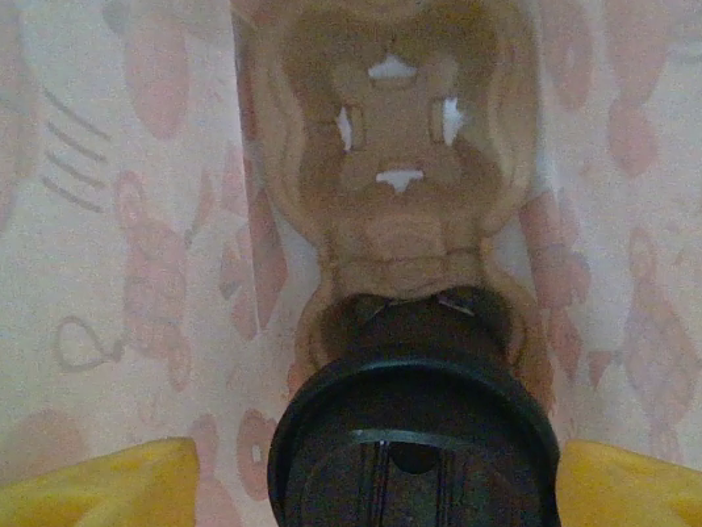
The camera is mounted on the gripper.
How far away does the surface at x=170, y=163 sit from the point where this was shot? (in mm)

131 millimeters.

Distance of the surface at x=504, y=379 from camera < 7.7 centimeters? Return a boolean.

false

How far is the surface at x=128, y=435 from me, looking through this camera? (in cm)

Maybe 10 centimeters.

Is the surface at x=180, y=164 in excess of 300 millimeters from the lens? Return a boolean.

false

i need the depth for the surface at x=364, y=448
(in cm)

Around 12 centimeters.

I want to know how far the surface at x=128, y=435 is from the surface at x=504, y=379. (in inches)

Roughly 3 inches in a straight line.

